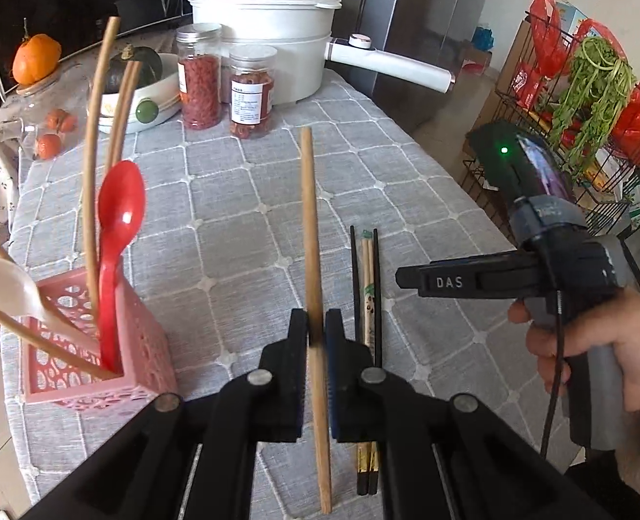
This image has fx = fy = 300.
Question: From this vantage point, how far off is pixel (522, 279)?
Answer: roughly 12.2 cm

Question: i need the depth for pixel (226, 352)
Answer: roughly 21.7 cm

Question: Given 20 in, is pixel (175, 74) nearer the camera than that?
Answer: yes

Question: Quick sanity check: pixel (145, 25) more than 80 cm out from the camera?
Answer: no

